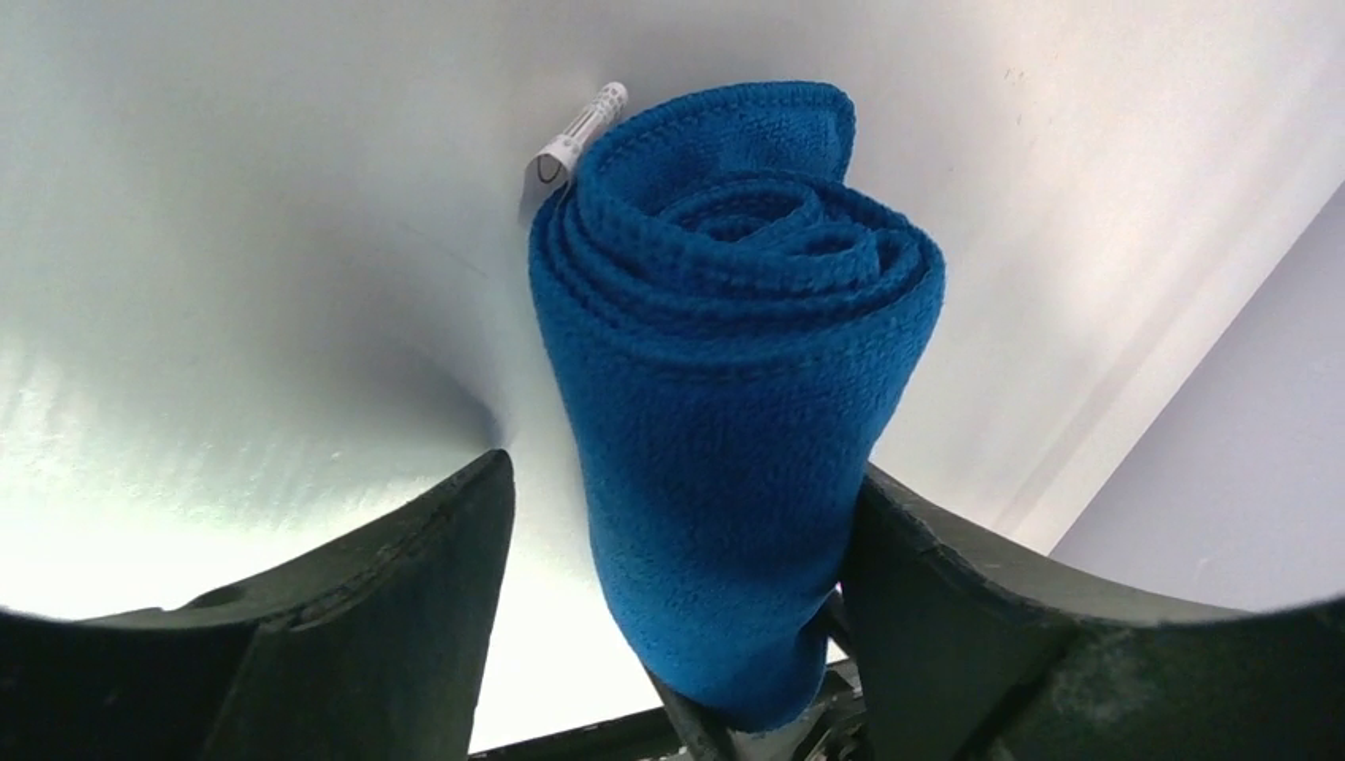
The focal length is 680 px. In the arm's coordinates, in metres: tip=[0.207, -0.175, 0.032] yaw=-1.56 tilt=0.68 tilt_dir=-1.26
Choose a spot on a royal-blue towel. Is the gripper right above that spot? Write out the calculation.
Royal-blue towel: pixel (738, 413)
Where the gripper would land: (602, 401)
Offset right in the picture ≈ -0.013 m (measured parallel to the ground, though from here the point appears right of the landing spot)
Offset up in the picture ≈ 0.045 m
Picture right, in the arm's axes = (cos(yaw), sin(yaw)) = (cos(-1.56), sin(-1.56)) = (0.011, -1.000)
Picture up, in the arm's axes = (-sin(yaw), cos(yaw)) = (1.000, 0.011)
Move = offset right * picture right + offset up * picture up = -0.013 * (0.011, -1.000) + 0.045 * (1.000, 0.011) = (0.045, 0.013) m
New position = tip + move = (0.207, -0.175) + (0.045, 0.013) = (0.252, -0.162) m
Distance to move = sqrt(0.045^2 + 0.013^2) = 0.047 m
Lined up (within 0.02 m)? 0.047 >= 0.02, so no
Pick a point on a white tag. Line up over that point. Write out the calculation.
White tag: pixel (579, 135)
Where the gripper would land: (602, 401)
Offset right in the picture ≈ 0.000 m
Offset up in the picture ≈ 0.065 m
Picture right, in the arm's axes = (cos(yaw), sin(yaw)) = (cos(-1.56), sin(-1.56)) = (0.011, -1.000)
Picture up, in the arm's axes = (-sin(yaw), cos(yaw)) = (1.000, 0.011)
Move = offset right * picture right + offset up * picture up = 0.000 * (0.011, -1.000) + 0.065 * (1.000, 0.011) = (0.065, 0.001) m
New position = tip + move = (0.207, -0.175) + (0.065, 0.001) = (0.272, -0.174) m
Distance to move = sqrt(0.065^2 + 0.001^2) = 0.065 m
Lined up before the move (within 0.02 m)? 0.065 >= 0.02, so no
